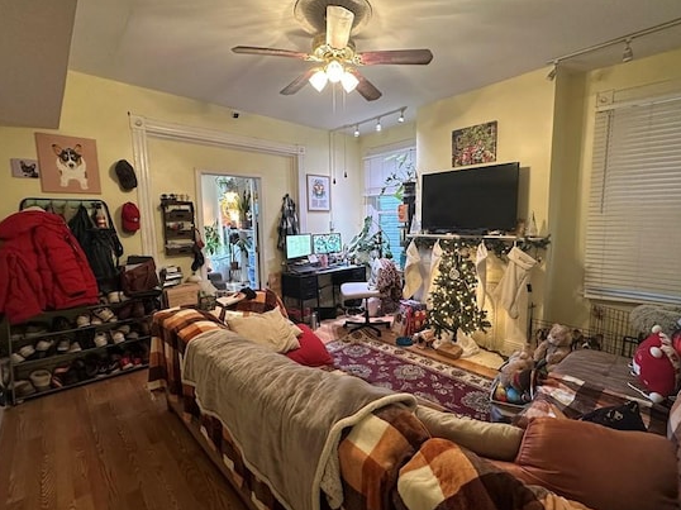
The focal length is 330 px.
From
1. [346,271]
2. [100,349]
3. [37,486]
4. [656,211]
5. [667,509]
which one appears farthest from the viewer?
[346,271]

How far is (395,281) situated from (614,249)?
226 cm

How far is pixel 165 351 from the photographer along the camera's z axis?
2261mm

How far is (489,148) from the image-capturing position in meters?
3.31

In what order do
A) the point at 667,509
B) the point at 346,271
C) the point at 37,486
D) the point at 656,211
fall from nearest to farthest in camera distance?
1. the point at 667,509
2. the point at 37,486
3. the point at 656,211
4. the point at 346,271

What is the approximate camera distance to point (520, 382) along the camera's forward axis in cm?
210

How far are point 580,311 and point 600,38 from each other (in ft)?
7.63

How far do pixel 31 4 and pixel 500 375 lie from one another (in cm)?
308

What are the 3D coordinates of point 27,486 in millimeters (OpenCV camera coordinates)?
(-1636, 1219, 1836)

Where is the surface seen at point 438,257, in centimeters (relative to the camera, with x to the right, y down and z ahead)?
(113, 3, 369)

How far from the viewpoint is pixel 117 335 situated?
306 cm

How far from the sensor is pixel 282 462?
1.15 meters

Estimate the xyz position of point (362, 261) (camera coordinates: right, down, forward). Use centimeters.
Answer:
(37, 10, 522)

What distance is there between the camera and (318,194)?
16.2 feet

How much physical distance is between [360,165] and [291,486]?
16.0 ft

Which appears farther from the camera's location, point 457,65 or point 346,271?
point 346,271

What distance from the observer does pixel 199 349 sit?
1.78 m

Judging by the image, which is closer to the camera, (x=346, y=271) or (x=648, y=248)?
(x=648, y=248)

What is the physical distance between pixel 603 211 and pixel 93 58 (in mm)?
4542

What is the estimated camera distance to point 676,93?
2464 millimetres

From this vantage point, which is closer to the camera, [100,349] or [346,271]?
[100,349]

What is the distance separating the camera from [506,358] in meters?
3.18

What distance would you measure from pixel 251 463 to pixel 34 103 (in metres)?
2.66
